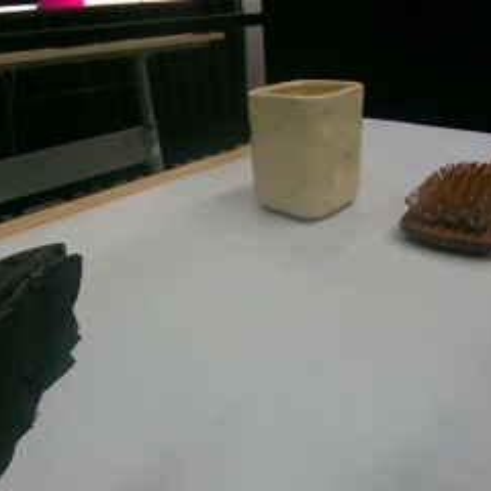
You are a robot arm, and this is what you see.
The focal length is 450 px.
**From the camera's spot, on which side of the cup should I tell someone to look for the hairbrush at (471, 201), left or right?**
Right

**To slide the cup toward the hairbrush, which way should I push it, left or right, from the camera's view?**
Right

